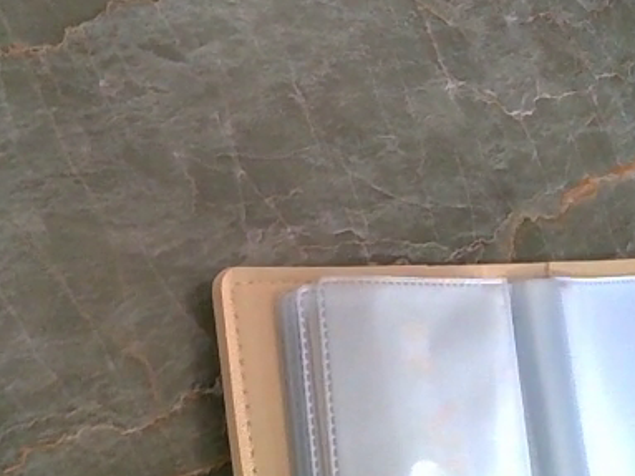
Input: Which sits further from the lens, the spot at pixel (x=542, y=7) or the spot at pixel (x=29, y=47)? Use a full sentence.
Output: Of the spot at pixel (x=29, y=47) and the spot at pixel (x=542, y=7), the more distant from the viewpoint is the spot at pixel (x=542, y=7).
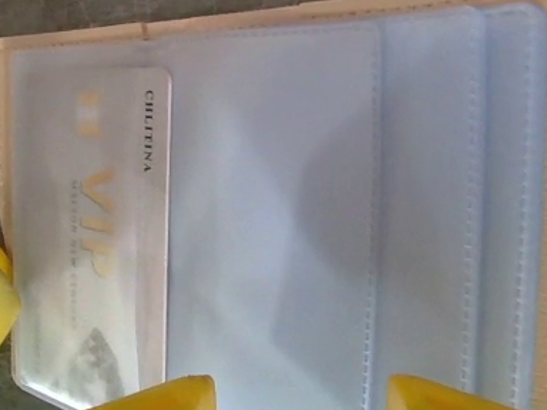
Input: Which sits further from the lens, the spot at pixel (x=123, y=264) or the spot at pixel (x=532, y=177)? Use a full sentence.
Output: Of the spot at pixel (x=532, y=177) and the spot at pixel (x=123, y=264), the more distant from the viewpoint is the spot at pixel (x=123, y=264).
